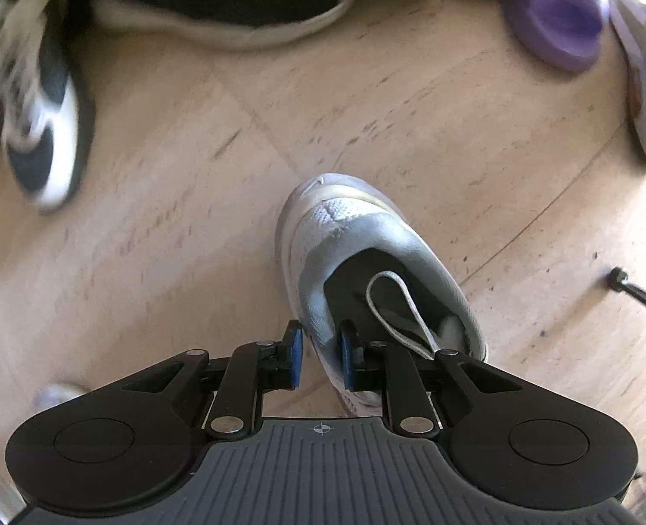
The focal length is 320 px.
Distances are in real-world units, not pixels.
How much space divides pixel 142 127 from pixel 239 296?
0.518 feet

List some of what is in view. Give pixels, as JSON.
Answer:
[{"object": "white mesh sneaker", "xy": [361, 254]}]

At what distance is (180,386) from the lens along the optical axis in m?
0.073

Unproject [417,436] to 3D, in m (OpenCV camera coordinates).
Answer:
(0.019, 0.036, 0.058)

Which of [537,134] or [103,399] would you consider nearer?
[103,399]

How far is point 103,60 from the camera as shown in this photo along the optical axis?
0.203 metres

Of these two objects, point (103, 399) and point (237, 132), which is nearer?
point (103, 399)

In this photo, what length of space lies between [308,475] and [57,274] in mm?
318

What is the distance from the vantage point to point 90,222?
225 millimetres

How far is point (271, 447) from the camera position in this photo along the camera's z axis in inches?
2.17

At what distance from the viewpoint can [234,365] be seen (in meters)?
0.086

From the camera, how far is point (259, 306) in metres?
0.227

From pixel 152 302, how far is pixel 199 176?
0.106 meters

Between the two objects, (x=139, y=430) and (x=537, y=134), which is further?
(x=537, y=134)

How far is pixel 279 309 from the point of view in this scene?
226 millimetres

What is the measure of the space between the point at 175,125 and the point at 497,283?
271 mm

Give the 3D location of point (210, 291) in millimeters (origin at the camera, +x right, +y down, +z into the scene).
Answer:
(-83, 22, 227)

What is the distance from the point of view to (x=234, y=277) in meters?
0.225
